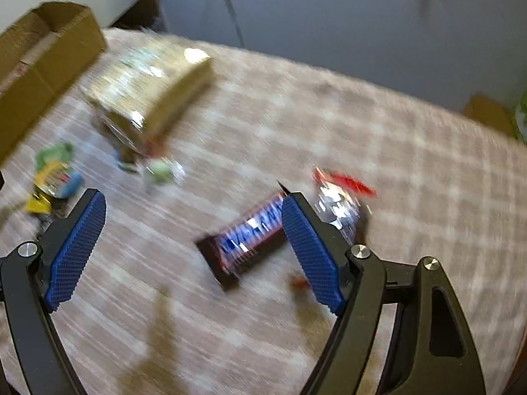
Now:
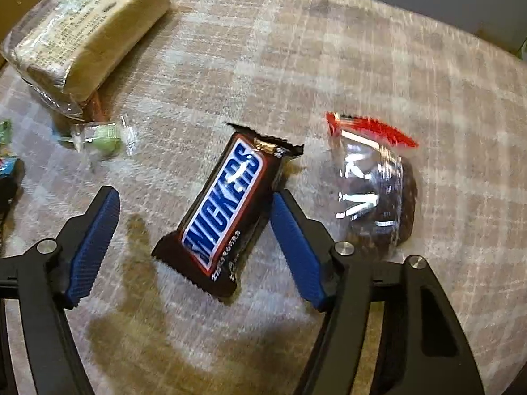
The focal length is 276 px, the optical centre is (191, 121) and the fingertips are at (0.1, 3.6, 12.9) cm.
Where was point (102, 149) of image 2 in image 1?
[156, 176]
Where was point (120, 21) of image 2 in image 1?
[179, 86]
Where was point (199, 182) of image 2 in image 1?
[226, 207]
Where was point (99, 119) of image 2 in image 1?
[157, 155]
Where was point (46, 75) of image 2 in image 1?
[125, 120]
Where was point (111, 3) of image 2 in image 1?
[172, 71]
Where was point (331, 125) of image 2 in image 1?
[316, 177]
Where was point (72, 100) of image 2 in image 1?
[141, 141]
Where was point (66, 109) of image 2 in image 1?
[135, 146]
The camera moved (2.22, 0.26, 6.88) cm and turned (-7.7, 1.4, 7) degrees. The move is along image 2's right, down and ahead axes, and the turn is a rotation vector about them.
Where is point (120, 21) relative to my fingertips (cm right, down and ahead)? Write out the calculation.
Match in image 1: (179, 86)
Lens distortion: too large to triangulate
Depth by eye: about 15.9 cm
Right of the camera: about -4.4 cm
Down from the camera: about -6.2 cm
From the fingertips = (right, down, depth) - fingertips = (-4.4, -6.2, 15.9) - (0.1, 3.6, 12.9) = (-4.5, -9.8, 3.0) cm
Between the fingers? no
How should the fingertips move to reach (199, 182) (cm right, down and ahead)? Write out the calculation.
Match in image 1: (226, 207)
Lens distortion: small
Without the rotation = (226, 207) rotated by (7.7, -1.4, -7) degrees = (226, 163)
Parallax in x = 226 - 199 = 27 px
Pixels from centre = 226 - 191 = 35 px
Depth = (focal length * move right - pixels from centre * move ahead) / parallax = (276 * 2.22 - 35 * 6.88) / 27 = (612.72 - 240.8) / 27 = 371.92 / 27 = 13.8 cm
Right of the camera = (x - centre x) * depth / focal length = (199 - 191) * 13.8 / 276 = 0.4 cm
Down from the camera = (y - centre y) * depth / focal length = (182 - 121) * 13.8 / 276 = 3.1 cm
From the fingertips = (right, down, depth) - fingertips = (0.4, 3.1, 13.8) - (0.1, 3.6, 12.9) = (0.3, -0.5, 0.9) cm
Between the fingers? maybe
